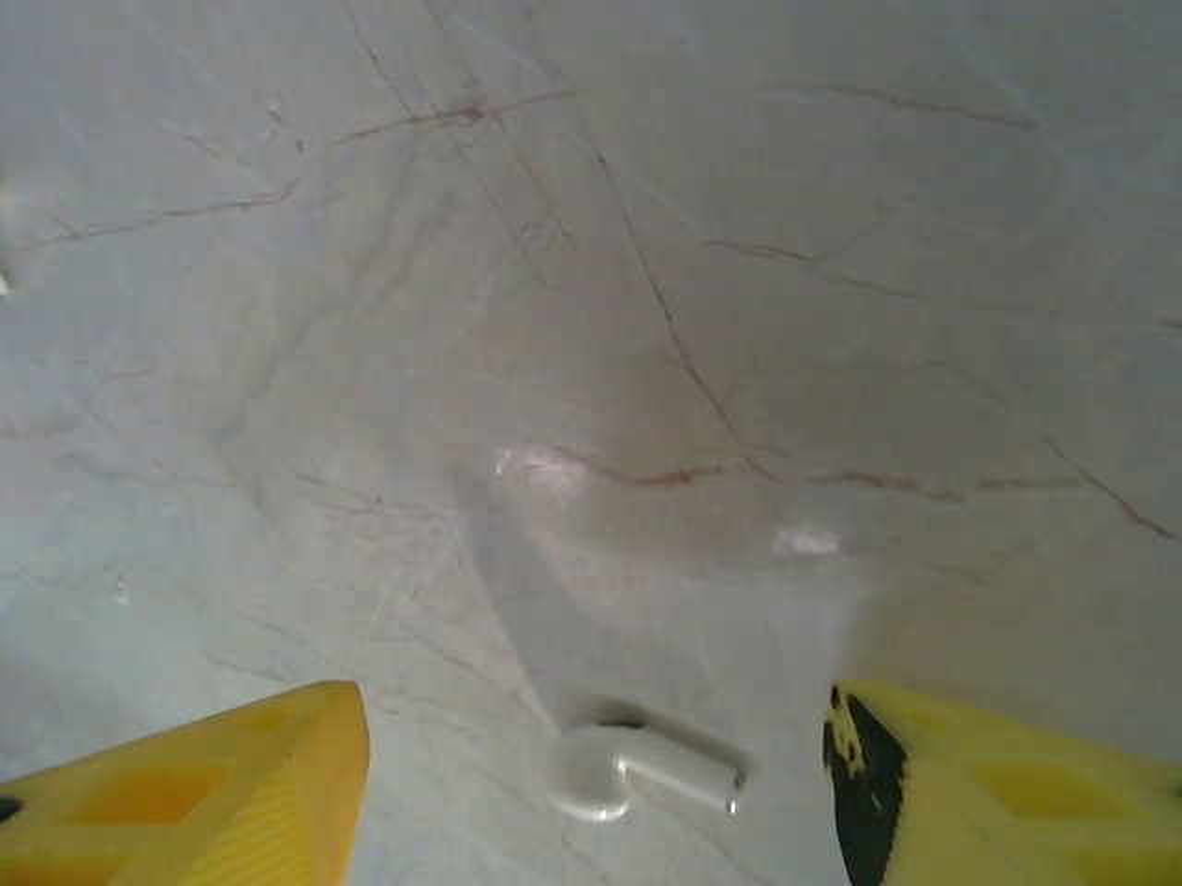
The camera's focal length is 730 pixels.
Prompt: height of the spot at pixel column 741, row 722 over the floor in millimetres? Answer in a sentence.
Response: Its height is 0 mm.

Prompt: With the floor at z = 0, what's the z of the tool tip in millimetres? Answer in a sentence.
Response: The tips are 20 mm up.

